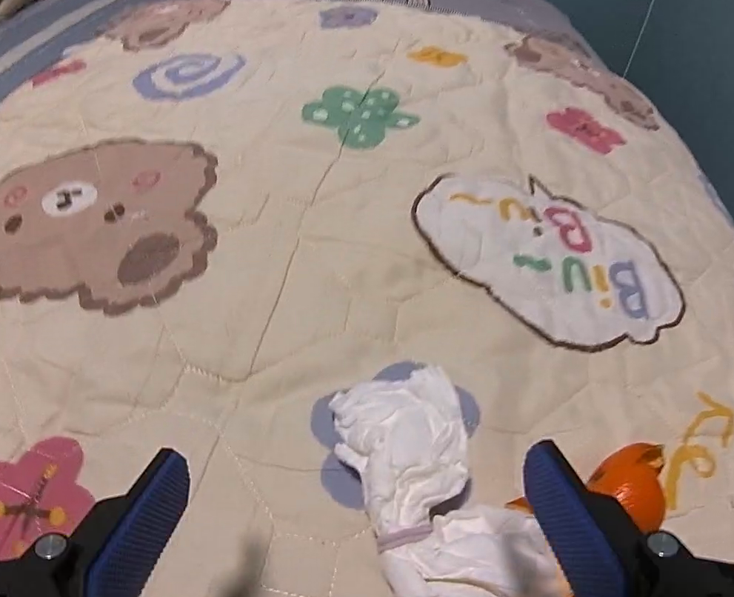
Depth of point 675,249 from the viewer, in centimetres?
29.7 centimetres
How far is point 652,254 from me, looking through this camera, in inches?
11.4 inches
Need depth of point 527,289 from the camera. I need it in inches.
10.2 inches
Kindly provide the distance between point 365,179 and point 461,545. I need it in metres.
0.240 metres
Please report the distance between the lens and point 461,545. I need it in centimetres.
14.0 centimetres
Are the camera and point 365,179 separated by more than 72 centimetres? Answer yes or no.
no
